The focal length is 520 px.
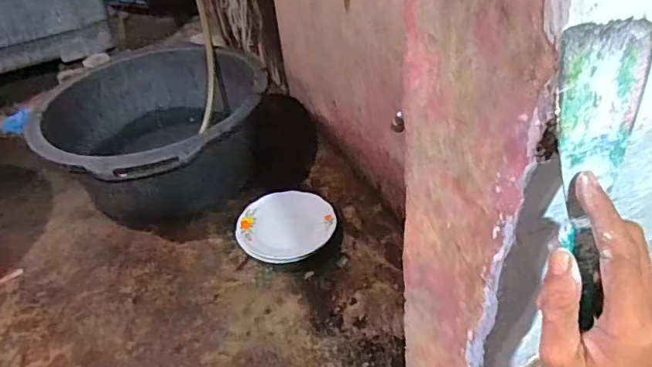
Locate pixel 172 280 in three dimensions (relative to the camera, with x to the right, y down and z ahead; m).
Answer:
(-0.332, 0.211, 1.144)

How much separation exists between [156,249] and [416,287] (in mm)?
865

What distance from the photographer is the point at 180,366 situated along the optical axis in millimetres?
932

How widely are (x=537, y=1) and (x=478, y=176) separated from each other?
0.131 meters

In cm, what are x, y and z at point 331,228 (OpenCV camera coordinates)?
(1.2, 10.0, 116.3)

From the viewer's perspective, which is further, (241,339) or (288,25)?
(288,25)

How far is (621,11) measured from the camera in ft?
0.785

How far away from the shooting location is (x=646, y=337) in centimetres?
25.4

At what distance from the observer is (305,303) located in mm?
1039

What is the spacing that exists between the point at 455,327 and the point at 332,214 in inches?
28.24

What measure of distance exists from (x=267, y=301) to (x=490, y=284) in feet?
2.377

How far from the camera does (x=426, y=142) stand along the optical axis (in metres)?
0.398

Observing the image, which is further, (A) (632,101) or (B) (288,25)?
(B) (288,25)

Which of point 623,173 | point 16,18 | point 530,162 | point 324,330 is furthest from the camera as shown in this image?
point 16,18

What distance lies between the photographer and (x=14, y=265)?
1260 mm

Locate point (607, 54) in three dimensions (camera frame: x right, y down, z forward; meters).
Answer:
(0.135, -0.062, 0.246)

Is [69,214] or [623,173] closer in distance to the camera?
[623,173]

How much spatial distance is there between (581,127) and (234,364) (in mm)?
813

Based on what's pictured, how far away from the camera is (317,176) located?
4.387 feet

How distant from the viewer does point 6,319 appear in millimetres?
1116

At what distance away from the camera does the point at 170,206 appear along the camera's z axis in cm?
128.1

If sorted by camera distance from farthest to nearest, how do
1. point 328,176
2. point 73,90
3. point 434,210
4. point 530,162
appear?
point 73,90, point 328,176, point 434,210, point 530,162

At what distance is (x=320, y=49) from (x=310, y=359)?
2.245 ft
